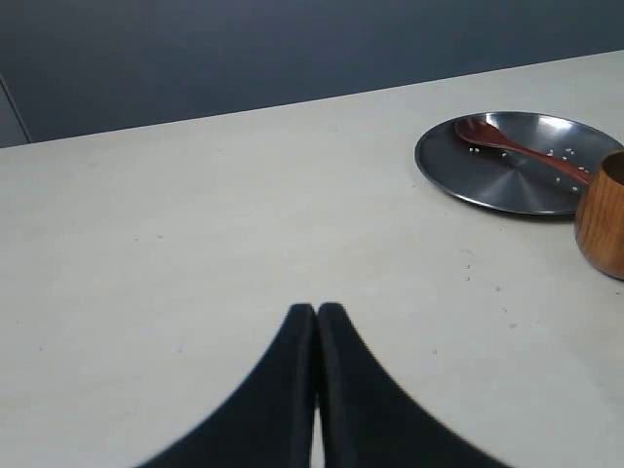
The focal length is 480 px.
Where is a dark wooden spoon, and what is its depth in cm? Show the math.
Location: (478, 132)
Edge pixels: (456, 124), (585, 171)
Apparent size = √((585 − 456)² + (171 − 124)²) = 137 px
Real size ≈ 14.6 cm
Depth = focal length × real size / apparent size = 480 × 14.6 / 137 = 51.2 cm
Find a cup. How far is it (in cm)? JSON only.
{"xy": [599, 223], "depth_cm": 33.4}
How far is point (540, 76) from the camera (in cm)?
68.3
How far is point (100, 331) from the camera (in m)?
0.353
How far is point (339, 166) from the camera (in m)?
0.522
